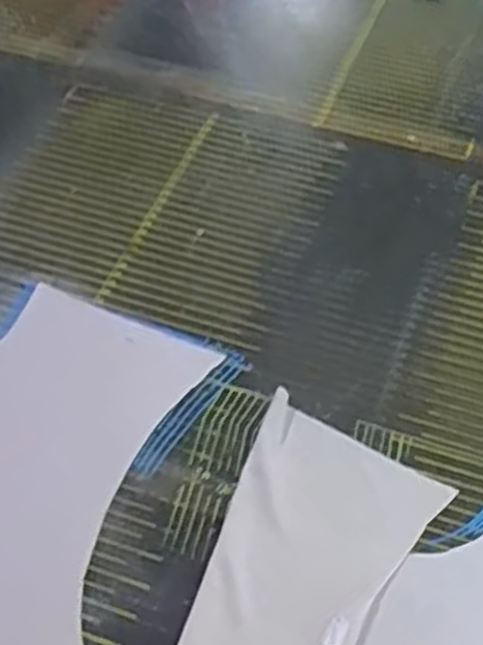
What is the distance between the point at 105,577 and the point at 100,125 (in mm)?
444

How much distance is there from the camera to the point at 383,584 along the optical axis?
485mm

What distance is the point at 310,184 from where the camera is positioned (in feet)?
2.374

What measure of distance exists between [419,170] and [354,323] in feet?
0.615

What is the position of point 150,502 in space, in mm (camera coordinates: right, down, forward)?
(-62, 122, 535)

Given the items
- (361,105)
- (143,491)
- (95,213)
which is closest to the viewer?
(143,491)

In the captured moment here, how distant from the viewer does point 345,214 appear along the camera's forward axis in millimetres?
694

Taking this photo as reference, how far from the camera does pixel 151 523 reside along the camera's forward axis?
1.714ft

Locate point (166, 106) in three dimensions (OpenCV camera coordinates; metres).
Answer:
(-0.070, -0.203, 0.794)

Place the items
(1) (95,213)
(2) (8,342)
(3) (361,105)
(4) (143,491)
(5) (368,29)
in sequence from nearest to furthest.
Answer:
(4) (143,491) → (2) (8,342) → (1) (95,213) → (3) (361,105) → (5) (368,29)

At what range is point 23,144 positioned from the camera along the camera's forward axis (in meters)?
0.772

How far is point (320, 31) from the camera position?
0.865m

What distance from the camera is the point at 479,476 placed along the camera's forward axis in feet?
1.747

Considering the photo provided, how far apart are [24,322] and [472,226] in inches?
14.85

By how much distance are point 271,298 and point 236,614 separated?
0.262 m

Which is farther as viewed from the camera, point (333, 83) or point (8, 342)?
point (333, 83)

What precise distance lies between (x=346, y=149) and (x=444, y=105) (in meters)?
0.114

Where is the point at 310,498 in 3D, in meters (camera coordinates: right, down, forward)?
(0.046, 0.119, 0.522)

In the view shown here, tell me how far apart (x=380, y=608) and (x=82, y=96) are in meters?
0.571

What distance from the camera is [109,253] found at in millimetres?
680

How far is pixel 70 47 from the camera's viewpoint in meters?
0.867

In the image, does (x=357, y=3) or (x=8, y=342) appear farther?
(x=357, y=3)

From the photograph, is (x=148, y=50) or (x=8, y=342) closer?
(x=8, y=342)
